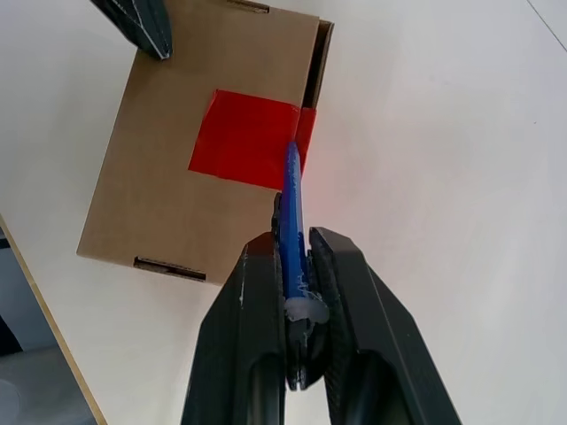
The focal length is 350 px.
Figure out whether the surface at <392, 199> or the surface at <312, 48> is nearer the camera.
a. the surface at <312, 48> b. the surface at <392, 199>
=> a
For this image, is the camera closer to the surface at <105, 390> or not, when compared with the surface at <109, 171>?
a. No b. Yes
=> a
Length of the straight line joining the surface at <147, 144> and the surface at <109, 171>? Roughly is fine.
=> 2 cm
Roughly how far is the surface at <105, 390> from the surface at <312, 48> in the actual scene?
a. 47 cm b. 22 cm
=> b
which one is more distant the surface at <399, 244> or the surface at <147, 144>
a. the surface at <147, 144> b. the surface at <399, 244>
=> b
